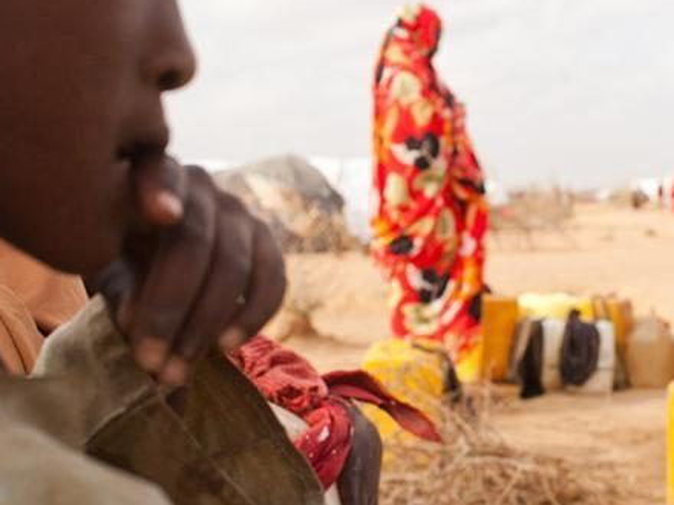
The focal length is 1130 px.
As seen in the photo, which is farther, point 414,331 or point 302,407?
point 414,331

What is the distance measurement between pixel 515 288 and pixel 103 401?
45.7 ft

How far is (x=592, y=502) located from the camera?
4.82 metres

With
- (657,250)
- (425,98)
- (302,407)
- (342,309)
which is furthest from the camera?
(657,250)

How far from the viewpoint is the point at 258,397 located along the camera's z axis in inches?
38.4

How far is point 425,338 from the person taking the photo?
22.1 ft

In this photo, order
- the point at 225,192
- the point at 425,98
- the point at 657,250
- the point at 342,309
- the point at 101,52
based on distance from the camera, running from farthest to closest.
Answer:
the point at 657,250, the point at 342,309, the point at 425,98, the point at 225,192, the point at 101,52

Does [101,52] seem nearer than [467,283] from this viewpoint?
Yes

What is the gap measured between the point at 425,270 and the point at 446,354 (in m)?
1.15

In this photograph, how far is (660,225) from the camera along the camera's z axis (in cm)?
2788

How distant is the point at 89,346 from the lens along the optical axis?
34.5 inches

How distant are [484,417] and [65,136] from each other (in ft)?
14.6

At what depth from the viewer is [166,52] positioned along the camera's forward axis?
0.71 m

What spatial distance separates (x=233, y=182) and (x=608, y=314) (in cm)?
1582

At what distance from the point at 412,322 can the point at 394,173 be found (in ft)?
3.15

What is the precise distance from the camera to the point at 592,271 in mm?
16151

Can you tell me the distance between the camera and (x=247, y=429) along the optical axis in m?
0.98

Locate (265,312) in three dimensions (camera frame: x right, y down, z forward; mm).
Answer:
(-49, 42, 807)

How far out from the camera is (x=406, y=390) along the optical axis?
17.6 ft

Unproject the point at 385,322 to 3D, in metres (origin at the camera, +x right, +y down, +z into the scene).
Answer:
(0.54, 0.77, 12.67)

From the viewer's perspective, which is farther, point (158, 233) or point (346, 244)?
point (346, 244)

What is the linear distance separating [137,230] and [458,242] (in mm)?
6456

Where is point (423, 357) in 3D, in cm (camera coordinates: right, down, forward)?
(45, 54, 586)
